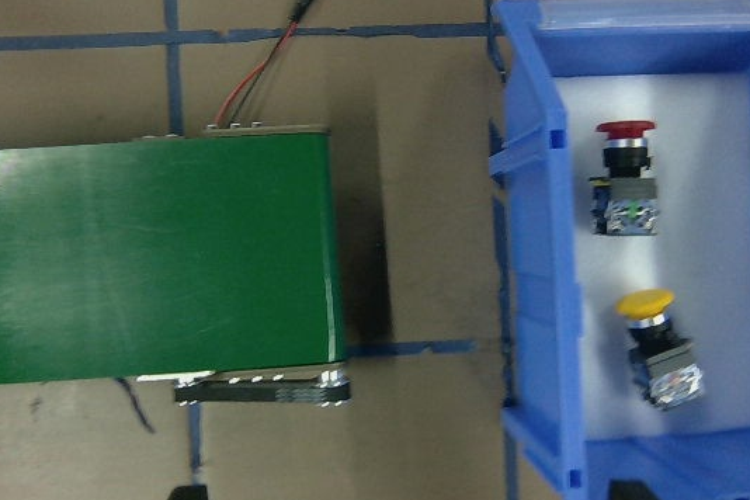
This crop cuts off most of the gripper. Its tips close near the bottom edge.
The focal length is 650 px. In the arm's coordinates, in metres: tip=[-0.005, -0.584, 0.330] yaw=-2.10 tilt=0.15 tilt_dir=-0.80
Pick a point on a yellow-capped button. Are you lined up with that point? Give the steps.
Yellow-capped button: pixel (645, 304)
Spot straight below the gripper: (356, 355)
Error right in the picture ≈ 0.194 m
Error up in the picture ≈ 0.036 m
Picture right, in the arm's axes = (cos(yaw), sin(yaw)) = (cos(-2.10), sin(-2.10)) = (-0.505, -0.863)
Picture up, in the arm's axes = (-sin(yaw), cos(yaw)) = (0.863, -0.505)
Move = error right × picture right + error up × picture up = 0.194 × (-0.505, -0.863) + 0.036 × (0.863, -0.505) = (-0.067, -0.186) m
Target = tip + move = (-0.005, -0.584) + (-0.067, -0.186) = (-0.072, -0.770) m
Length of the move = √((-0.067)² + (-0.186)²) = 0.198 m
Lined up (within 0.02 m)? 0.198 ≥ 0.02, so no
